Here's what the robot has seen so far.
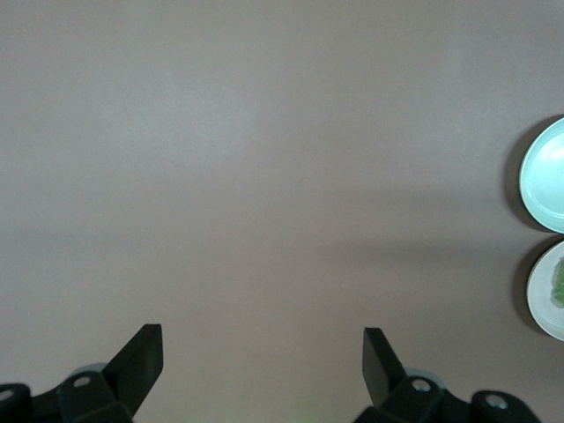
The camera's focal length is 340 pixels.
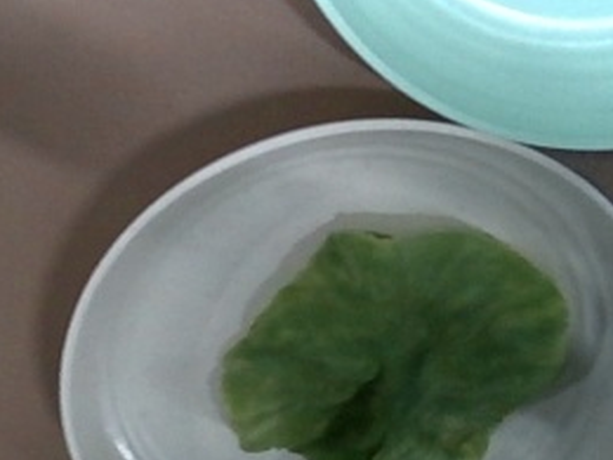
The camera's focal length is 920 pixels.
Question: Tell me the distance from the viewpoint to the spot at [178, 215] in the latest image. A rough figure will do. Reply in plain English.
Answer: It's roughly 279 mm from the lens.

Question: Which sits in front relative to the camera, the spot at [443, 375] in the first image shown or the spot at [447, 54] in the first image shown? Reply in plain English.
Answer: The spot at [447, 54] in the first image shown, by the look of it.

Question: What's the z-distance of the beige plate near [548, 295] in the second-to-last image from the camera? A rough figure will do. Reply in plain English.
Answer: It's roughly 601 mm from the lens.

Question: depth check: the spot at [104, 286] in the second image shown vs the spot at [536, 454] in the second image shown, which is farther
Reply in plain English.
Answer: The spot at [536, 454] in the second image shown is the more distant one.

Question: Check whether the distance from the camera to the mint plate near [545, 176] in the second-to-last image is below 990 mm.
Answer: yes

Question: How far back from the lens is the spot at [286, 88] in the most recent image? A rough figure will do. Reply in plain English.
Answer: Approximately 281 mm.

